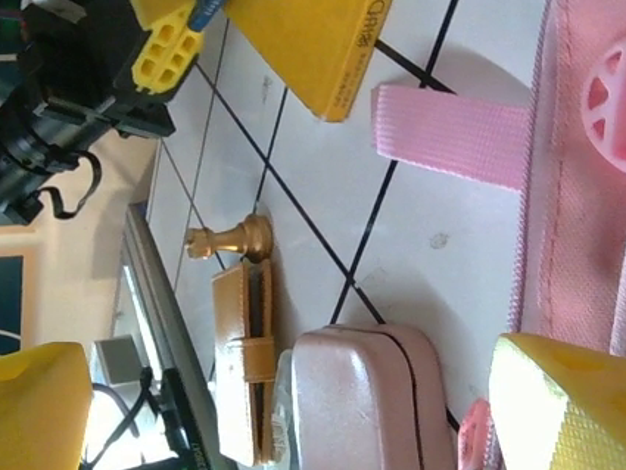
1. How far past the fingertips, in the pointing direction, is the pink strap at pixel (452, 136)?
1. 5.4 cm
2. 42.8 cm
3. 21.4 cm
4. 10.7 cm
4
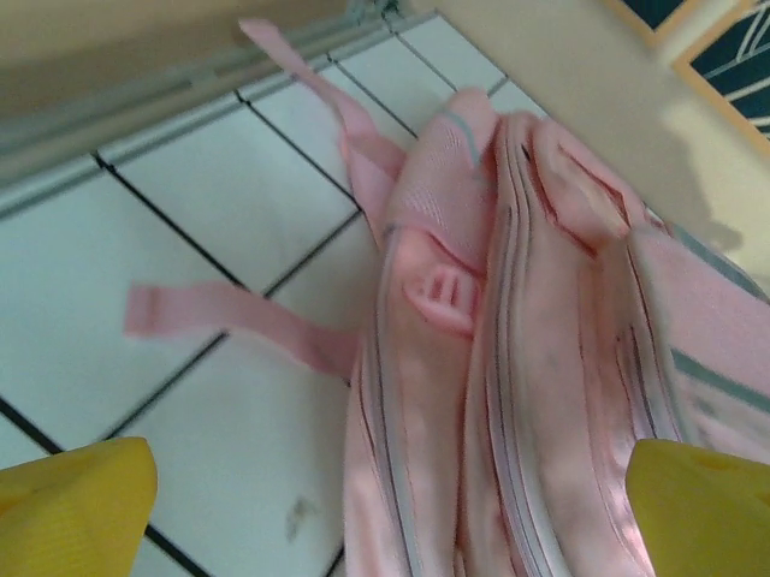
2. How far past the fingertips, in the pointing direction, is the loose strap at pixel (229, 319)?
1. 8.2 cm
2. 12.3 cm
2
